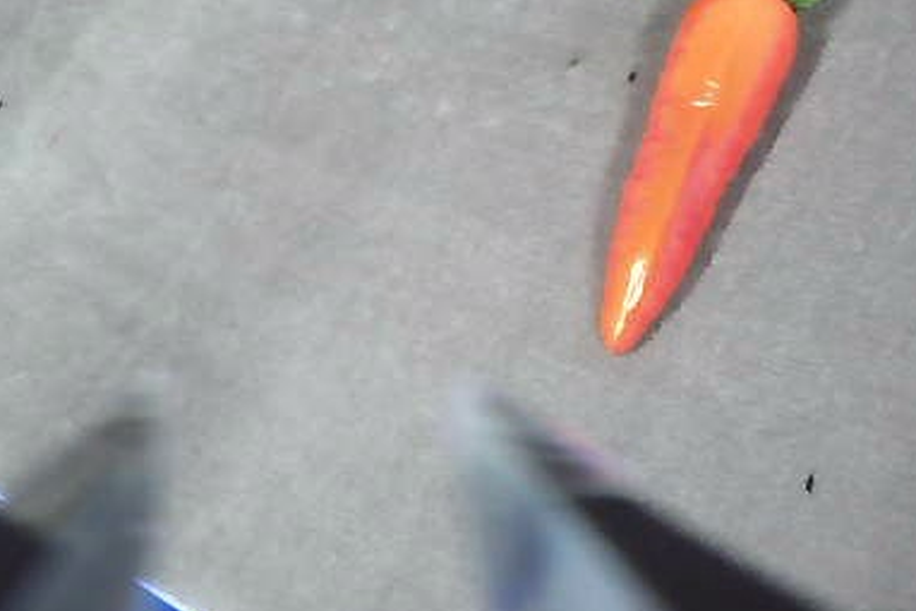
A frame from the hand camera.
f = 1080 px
Estimate the straight-line distance from the gripper tips to the carrot at (725,73). Answer in inches.
11.5 in
